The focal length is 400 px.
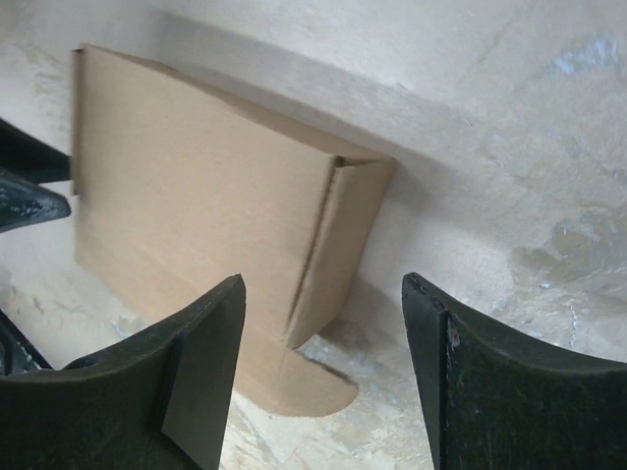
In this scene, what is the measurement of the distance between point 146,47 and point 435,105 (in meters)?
0.203

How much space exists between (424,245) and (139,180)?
0.154m

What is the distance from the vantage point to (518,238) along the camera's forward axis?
0.168 m

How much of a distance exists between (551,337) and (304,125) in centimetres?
15.2

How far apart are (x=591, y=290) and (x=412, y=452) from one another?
13.1cm

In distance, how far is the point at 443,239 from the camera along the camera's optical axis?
0.611ft

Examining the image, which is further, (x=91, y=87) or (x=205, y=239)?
(x=91, y=87)

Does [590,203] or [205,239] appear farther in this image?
[205,239]

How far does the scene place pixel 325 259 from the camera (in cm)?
16.8

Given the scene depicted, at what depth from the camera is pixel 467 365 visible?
8.2cm

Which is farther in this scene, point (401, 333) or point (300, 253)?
point (401, 333)

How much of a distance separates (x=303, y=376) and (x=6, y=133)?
244 mm

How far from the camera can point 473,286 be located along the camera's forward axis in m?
0.183

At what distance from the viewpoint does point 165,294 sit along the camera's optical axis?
226 millimetres

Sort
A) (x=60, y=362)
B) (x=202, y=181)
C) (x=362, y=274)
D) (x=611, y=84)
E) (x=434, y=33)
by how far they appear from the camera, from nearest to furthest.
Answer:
1. (x=611, y=84)
2. (x=434, y=33)
3. (x=202, y=181)
4. (x=362, y=274)
5. (x=60, y=362)

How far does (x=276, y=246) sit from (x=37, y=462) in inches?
5.01

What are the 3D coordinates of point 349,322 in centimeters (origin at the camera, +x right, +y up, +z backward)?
(2.1, -5.0, -22.6)

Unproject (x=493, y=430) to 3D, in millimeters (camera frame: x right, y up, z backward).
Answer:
(32, -35, -69)

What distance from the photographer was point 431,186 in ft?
0.604

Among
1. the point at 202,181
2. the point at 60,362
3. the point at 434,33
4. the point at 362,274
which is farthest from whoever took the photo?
the point at 60,362

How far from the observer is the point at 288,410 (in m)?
0.197

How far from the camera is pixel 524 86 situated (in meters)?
0.155

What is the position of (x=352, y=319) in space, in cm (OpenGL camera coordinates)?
(2.2, -4.8, -22.4)
